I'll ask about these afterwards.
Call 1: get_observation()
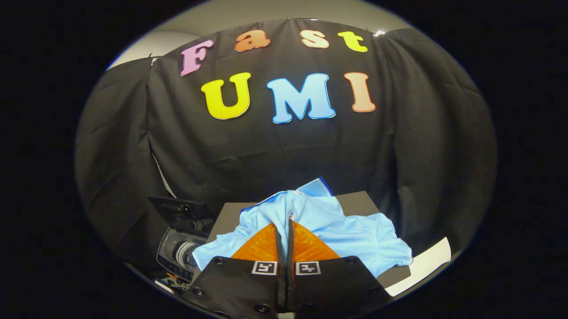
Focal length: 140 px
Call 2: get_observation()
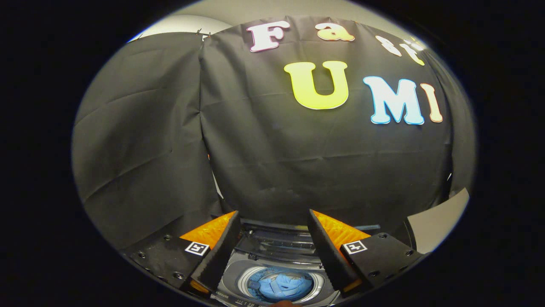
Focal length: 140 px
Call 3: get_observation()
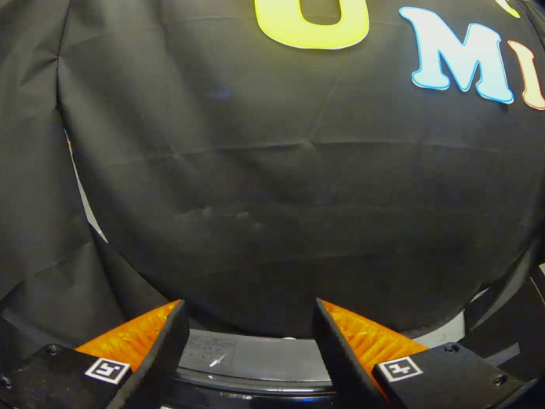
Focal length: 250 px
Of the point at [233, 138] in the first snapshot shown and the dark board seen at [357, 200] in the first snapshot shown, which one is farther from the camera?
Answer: point at [233, 138] in the first snapshot shown
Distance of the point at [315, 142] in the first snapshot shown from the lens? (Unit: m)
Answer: 0.808
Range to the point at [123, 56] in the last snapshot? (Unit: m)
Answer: 0.389
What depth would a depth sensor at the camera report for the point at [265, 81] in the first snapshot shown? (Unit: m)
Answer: 0.676
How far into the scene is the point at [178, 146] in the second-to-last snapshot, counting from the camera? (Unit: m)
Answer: 0.514
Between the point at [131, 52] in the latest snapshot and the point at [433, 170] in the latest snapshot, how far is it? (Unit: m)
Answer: 0.846
